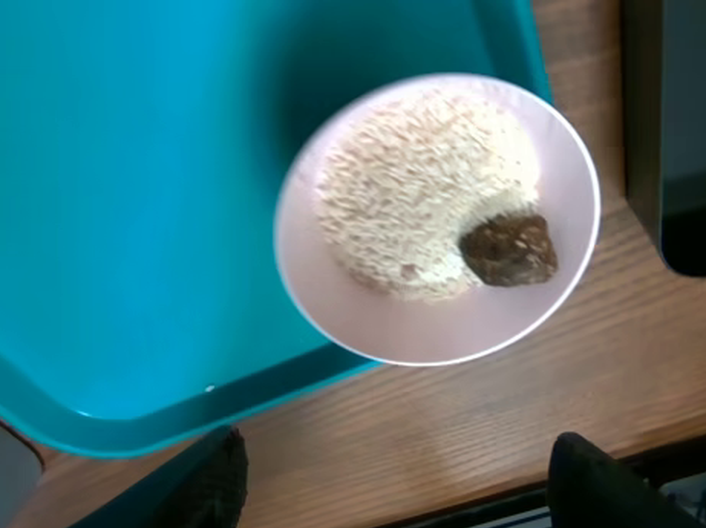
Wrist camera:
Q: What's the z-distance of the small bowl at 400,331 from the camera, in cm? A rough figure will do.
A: 23 cm.
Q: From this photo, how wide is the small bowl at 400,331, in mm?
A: 123 mm.
